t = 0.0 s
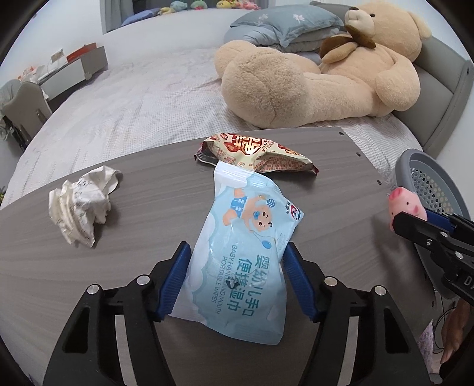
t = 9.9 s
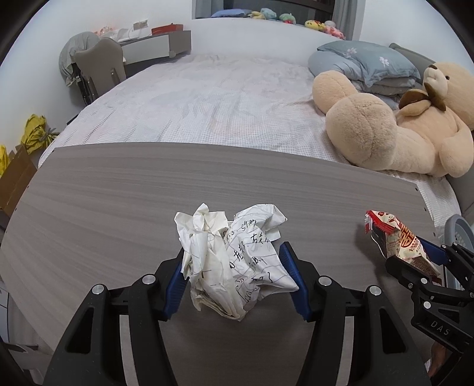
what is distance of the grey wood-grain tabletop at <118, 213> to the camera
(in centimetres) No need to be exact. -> 16
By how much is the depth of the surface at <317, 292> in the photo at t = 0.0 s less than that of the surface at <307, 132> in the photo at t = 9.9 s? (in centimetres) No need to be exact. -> 39
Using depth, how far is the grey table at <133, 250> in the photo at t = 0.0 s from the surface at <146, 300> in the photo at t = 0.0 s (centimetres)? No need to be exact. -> 8
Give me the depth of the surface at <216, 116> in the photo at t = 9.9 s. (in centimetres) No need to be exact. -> 47
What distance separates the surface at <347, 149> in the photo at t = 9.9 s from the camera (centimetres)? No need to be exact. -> 34
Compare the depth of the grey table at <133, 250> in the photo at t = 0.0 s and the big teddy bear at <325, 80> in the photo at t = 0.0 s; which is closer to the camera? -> grey table
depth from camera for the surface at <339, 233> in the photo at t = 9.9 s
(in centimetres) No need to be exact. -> 16
